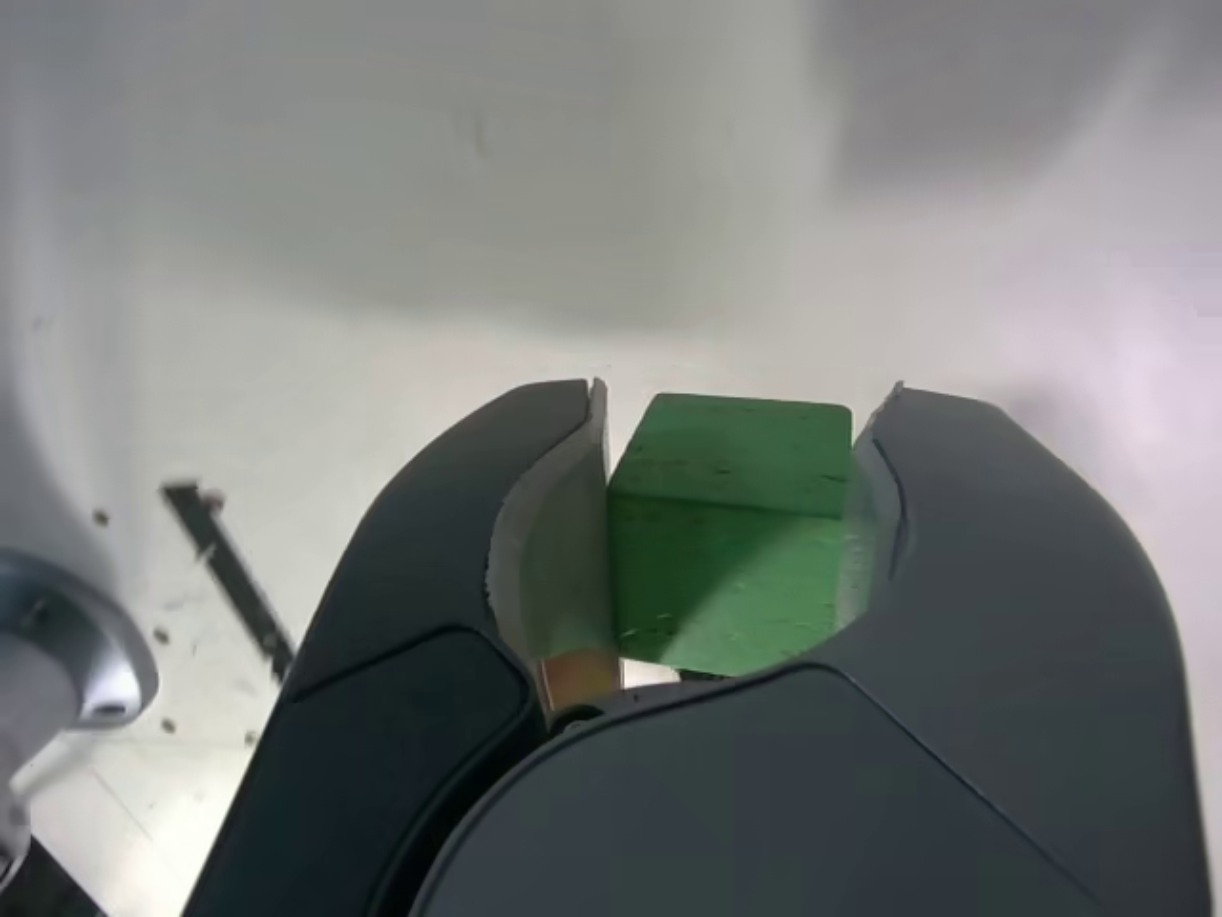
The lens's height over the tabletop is 20 centimetres.
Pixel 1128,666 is 15 centimetres above the tabletop.
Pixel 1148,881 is 17 centimetres above the tabletop.
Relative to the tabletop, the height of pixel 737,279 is 0 centimetres.
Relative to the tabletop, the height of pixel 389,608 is 15 centimetres.
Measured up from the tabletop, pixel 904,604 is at 15 centimetres.
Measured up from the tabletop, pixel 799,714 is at 16 centimetres.
